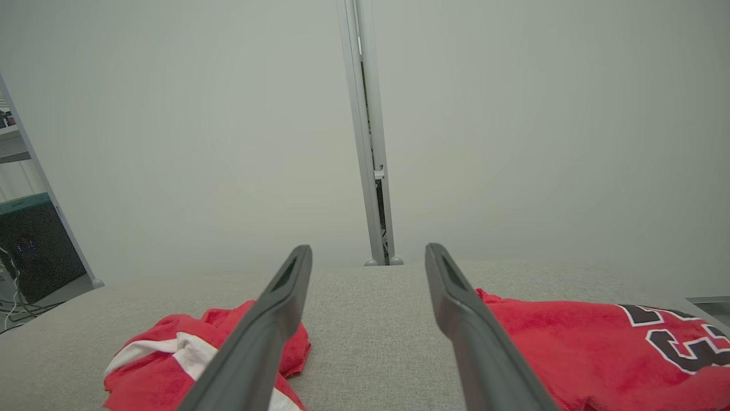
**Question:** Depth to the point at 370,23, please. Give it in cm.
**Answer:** Approx. 61.3 centimetres

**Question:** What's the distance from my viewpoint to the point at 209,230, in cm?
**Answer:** Approx. 82.2 centimetres

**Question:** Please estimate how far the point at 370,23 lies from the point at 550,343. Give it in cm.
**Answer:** Approx. 68.6 centimetres

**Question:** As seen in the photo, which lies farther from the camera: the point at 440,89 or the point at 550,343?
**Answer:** The point at 440,89

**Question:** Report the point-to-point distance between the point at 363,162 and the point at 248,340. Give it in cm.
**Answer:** Approx. 67.9 centimetres

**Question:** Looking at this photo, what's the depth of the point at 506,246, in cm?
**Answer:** Approx. 74.6 centimetres

